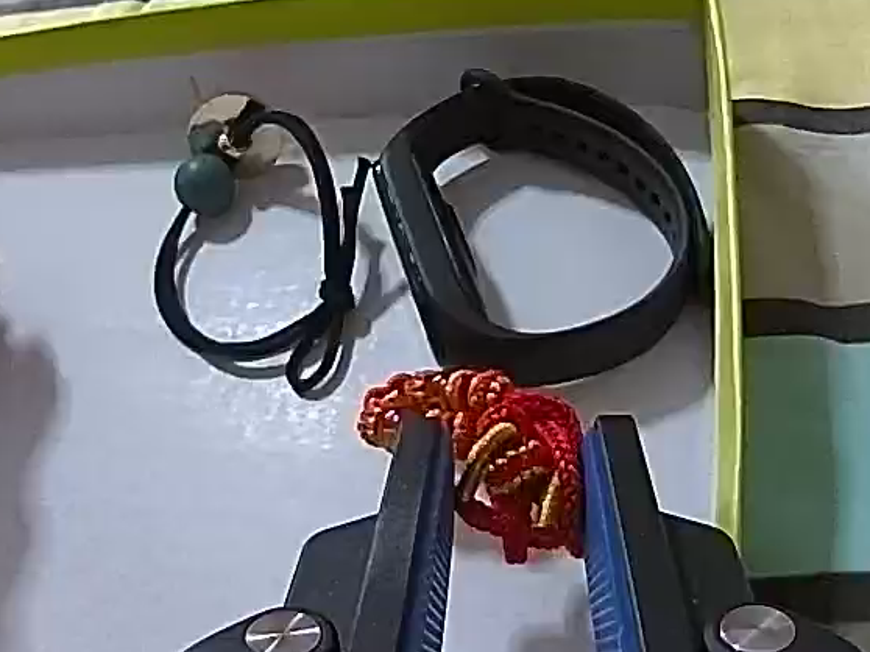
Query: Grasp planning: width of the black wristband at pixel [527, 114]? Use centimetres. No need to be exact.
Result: ~5 cm
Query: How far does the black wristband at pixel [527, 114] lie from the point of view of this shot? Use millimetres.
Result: ~186 mm
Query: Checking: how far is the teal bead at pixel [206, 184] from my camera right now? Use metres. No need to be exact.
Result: ~0.20 m
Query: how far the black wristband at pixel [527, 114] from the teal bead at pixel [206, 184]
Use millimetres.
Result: ~70 mm
